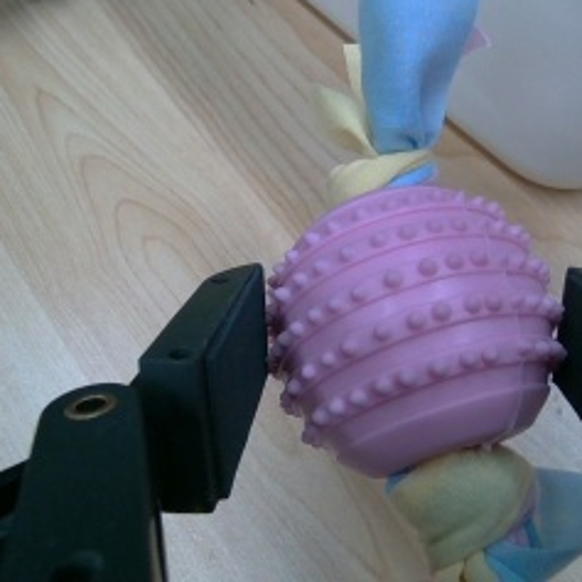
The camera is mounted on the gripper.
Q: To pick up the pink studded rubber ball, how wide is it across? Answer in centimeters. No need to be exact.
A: 5
